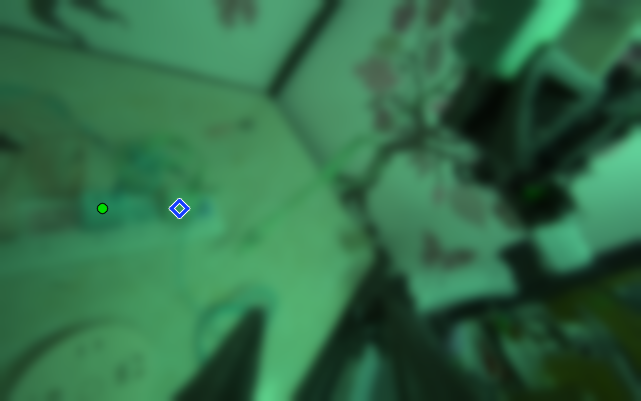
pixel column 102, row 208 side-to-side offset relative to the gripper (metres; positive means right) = -0.25
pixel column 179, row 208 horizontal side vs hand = left
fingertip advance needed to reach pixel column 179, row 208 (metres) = 0.22
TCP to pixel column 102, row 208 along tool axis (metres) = 0.16
